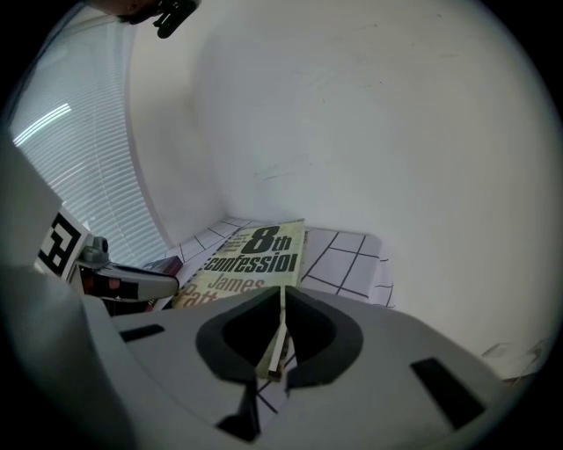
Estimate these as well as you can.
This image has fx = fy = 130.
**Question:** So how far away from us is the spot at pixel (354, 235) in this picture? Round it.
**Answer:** Roughly 0.22m

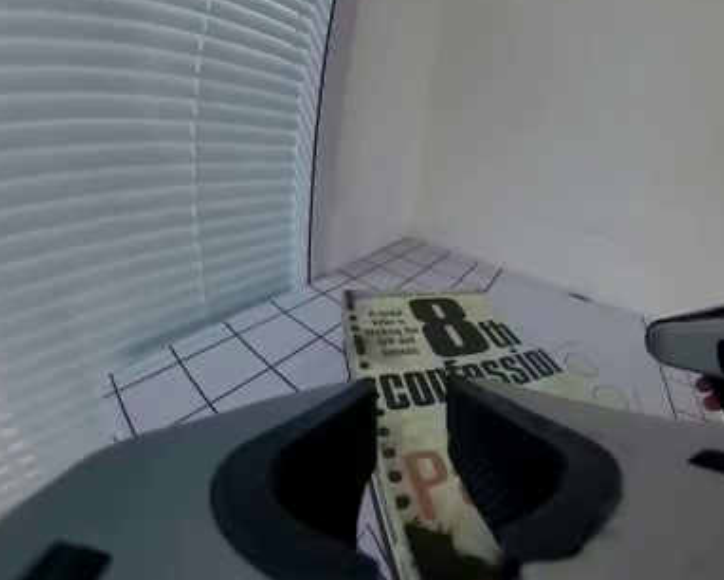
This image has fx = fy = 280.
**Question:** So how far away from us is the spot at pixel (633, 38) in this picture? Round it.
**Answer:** Roughly 0.23m

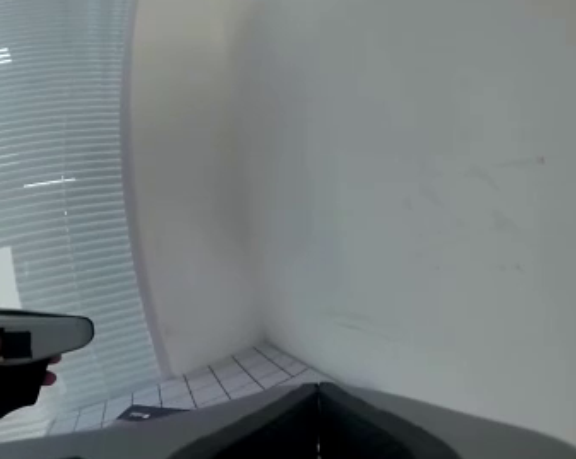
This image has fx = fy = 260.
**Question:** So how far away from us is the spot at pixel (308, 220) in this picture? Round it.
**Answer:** Roughly 0.47m

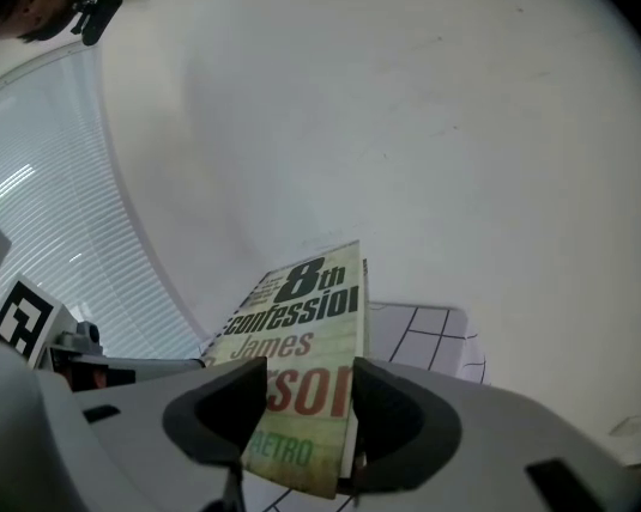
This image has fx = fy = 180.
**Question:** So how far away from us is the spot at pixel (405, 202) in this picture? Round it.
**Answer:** Roughly 0.23m

